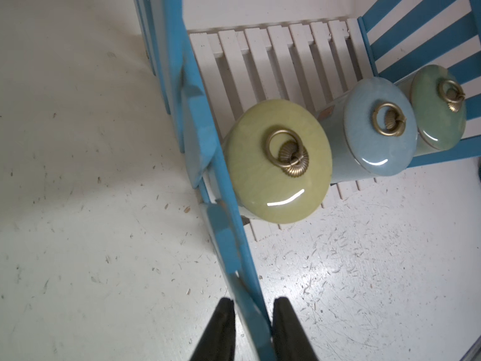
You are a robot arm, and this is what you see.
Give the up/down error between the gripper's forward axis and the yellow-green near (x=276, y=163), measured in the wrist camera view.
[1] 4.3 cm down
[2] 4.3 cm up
2
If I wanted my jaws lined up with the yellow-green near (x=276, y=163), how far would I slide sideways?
1.3 cm to the right
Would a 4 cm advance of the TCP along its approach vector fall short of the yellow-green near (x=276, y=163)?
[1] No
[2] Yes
2
